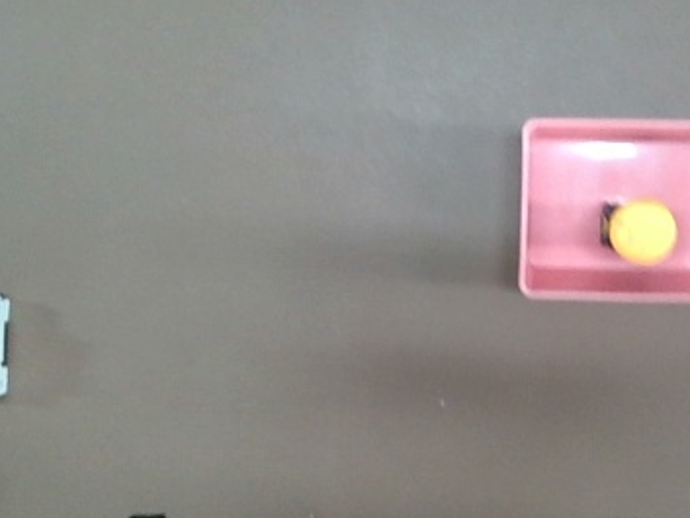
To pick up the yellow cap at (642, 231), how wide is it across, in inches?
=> 1.7 in
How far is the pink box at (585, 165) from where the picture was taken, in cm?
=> 52.9 cm
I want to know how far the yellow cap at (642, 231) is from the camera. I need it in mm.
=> 448 mm
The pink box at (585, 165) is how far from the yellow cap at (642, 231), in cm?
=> 9.7 cm
